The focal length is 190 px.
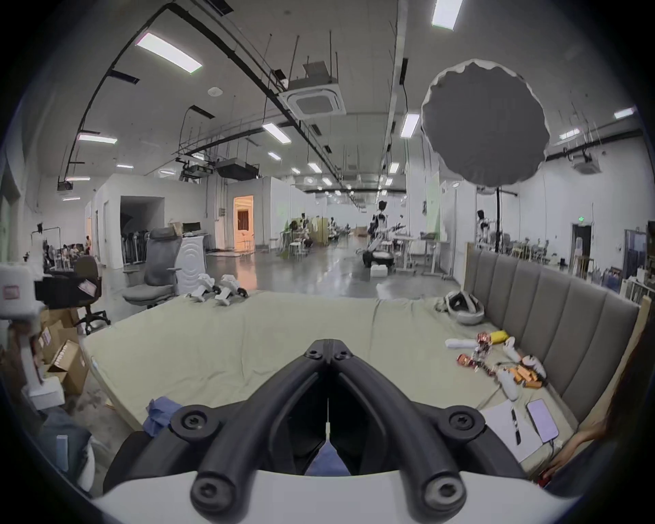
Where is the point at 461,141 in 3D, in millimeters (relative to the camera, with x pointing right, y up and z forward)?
(820, 739, 848)

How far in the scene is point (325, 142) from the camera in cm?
764.1

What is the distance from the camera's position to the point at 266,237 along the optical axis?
7431 millimetres

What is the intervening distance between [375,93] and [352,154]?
137.07 inches

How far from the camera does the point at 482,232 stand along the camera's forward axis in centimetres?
392.6

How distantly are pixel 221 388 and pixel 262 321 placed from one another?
0.464m

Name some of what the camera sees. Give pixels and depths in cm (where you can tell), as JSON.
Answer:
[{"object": "phone", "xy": [540, 421]}, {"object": "bunched blue garment", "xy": [160, 415]}, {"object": "office chair", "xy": [156, 276], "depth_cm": 155.7}, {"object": "grey headboard", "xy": [549, 318]}]

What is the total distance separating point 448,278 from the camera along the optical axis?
3370mm

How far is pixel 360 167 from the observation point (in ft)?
26.342

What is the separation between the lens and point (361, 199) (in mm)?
7612

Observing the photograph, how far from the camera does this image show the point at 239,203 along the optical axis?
7.367m

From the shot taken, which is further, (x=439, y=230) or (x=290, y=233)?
(x=290, y=233)

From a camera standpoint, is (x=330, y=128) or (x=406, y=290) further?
(x=330, y=128)

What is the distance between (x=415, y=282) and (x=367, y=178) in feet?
19.987

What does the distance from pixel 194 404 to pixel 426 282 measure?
3625 mm

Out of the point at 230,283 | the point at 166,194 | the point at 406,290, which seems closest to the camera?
the point at 230,283

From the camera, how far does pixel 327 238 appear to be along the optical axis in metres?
7.749

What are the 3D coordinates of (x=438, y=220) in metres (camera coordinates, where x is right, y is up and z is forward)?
(2.269, 0.854, 3.520)
